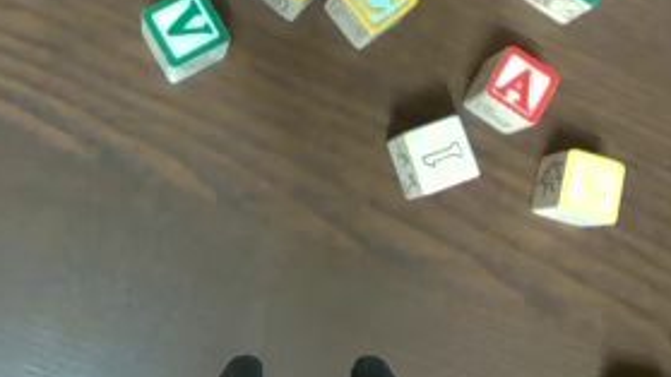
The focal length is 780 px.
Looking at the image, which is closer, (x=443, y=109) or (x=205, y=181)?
(x=205, y=181)

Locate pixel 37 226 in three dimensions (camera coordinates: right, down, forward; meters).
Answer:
(-0.136, 0.017, 0.351)

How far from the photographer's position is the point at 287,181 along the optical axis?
377 millimetres

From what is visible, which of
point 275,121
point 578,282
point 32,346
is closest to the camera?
point 32,346

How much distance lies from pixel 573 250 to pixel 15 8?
0.30m

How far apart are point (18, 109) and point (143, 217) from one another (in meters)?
0.08

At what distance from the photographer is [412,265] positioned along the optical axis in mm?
387

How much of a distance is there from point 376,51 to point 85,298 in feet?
0.60

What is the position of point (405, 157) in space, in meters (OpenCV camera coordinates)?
(0.032, -0.015, 0.367)

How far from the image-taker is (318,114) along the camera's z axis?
38.4 cm

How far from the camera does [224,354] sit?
0.36 m

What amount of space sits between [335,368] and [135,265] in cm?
10.5

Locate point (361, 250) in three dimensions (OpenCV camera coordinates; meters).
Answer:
(0.012, 0.030, 0.382)

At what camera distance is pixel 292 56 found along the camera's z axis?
1.258 feet

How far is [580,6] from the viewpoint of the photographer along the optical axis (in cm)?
39.0

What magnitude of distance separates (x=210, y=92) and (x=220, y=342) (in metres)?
0.12

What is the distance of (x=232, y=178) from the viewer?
37.2 cm

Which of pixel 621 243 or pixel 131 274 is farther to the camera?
pixel 621 243

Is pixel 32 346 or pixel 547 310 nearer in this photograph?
pixel 32 346

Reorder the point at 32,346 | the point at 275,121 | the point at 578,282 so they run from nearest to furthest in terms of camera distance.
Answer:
the point at 32,346, the point at 275,121, the point at 578,282

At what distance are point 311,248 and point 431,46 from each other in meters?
0.12

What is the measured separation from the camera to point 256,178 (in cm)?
37.4

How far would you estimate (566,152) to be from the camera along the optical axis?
0.38 metres
